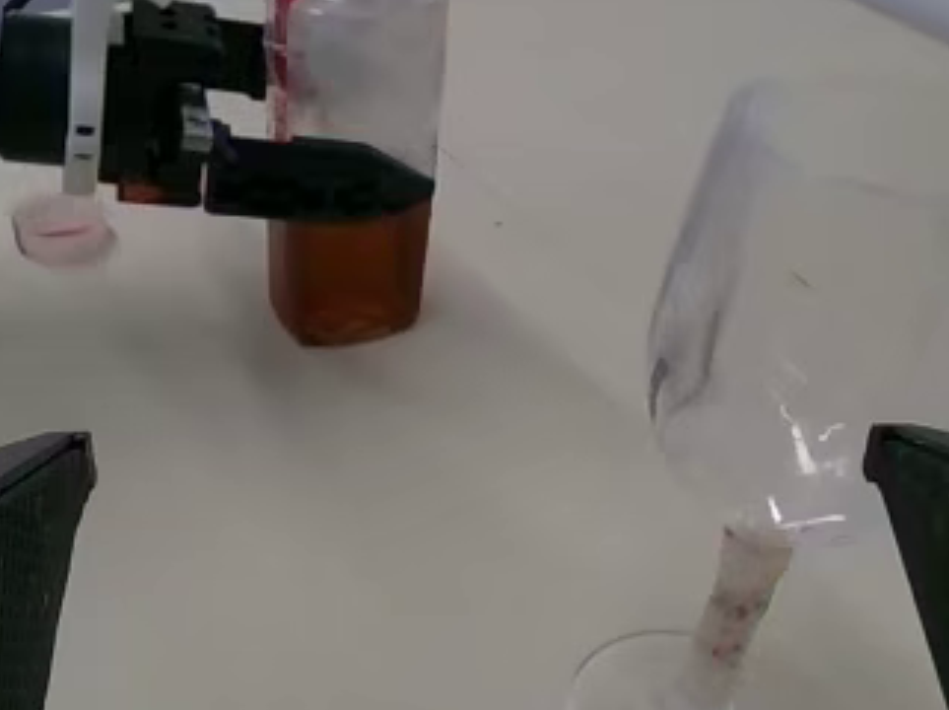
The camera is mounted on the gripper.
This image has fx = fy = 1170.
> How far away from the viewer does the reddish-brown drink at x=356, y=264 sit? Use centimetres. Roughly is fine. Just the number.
41
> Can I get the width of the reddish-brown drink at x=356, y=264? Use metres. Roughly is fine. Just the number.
0.06
